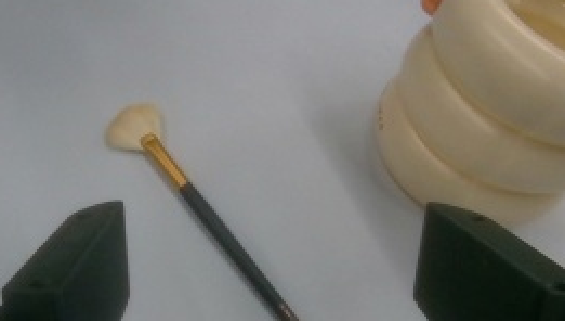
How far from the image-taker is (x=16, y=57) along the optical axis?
25.1 centimetres

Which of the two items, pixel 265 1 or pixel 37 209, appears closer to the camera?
pixel 37 209

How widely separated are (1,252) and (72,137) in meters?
0.068

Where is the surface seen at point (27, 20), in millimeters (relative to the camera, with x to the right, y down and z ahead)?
(-151, -83, 269)

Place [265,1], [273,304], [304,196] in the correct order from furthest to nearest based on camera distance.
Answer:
[265,1], [304,196], [273,304]

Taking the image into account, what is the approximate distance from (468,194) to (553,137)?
47 millimetres

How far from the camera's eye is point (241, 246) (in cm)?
21.3

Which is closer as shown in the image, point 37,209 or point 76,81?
point 37,209

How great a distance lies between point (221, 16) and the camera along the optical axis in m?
0.309

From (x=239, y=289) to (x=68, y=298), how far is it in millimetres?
147

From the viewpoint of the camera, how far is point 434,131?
8.75 inches

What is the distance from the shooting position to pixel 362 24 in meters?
0.336

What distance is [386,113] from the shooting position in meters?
0.255

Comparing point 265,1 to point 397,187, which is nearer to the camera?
point 397,187

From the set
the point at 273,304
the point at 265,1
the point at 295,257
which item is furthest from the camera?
the point at 265,1

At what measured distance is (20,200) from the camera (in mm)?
204

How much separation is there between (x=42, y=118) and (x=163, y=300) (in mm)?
116

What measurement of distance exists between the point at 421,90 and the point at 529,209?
0.078 metres

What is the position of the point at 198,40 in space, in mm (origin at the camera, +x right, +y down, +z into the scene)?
(-52, -73, 291)

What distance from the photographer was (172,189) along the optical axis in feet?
0.743

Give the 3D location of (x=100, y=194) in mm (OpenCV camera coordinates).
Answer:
(-87, 16, 216)

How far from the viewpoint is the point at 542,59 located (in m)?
0.180

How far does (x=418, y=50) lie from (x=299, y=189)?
0.086 m
